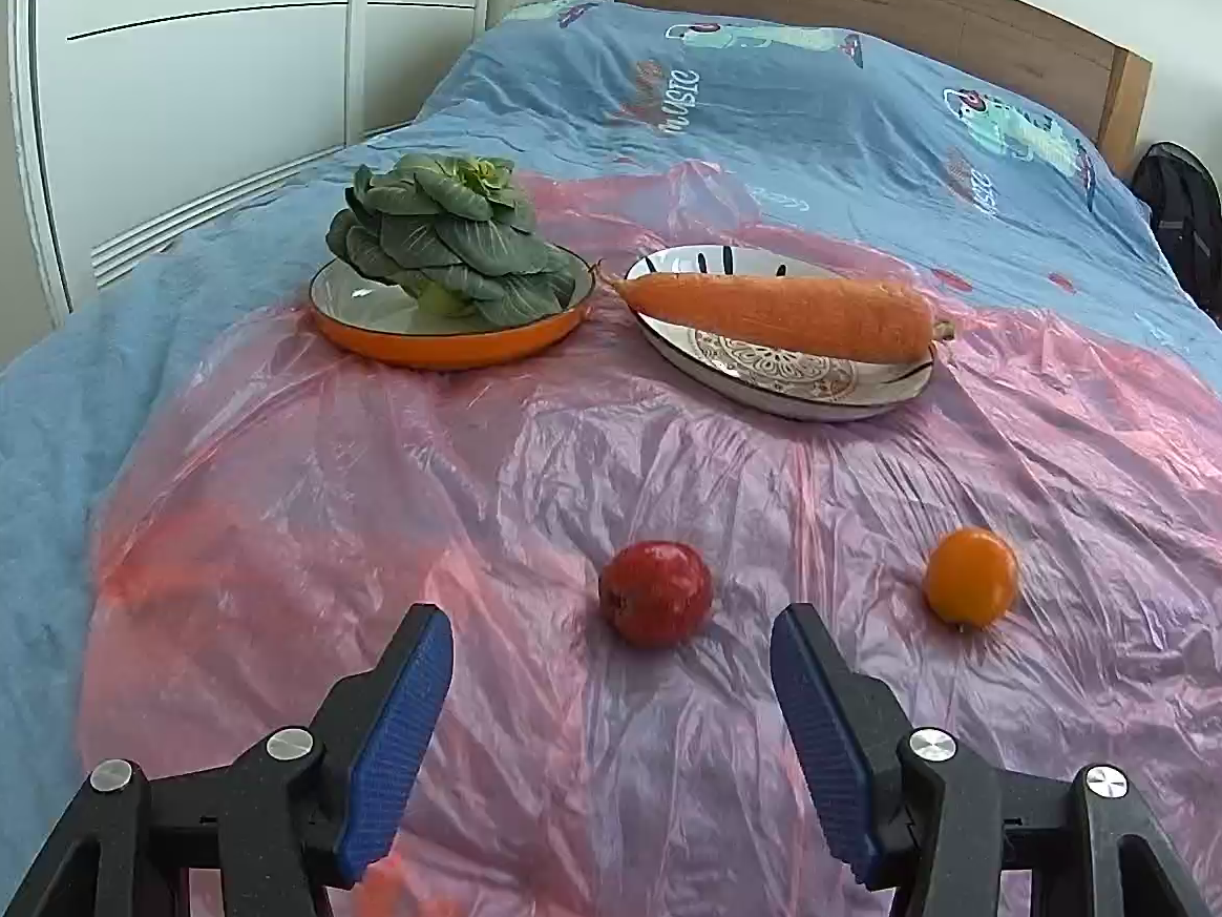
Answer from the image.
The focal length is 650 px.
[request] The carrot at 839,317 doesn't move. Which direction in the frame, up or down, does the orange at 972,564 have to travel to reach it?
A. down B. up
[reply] B
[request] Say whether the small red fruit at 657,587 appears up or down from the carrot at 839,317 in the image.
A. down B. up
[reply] A
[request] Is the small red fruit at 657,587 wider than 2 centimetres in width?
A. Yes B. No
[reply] A
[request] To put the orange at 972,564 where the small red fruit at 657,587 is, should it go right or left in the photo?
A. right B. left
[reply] B
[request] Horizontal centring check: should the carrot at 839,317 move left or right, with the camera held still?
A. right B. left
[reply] B
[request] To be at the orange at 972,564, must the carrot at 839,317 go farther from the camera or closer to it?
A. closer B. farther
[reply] A
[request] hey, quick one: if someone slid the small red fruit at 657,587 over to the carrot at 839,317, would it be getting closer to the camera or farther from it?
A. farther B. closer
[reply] A
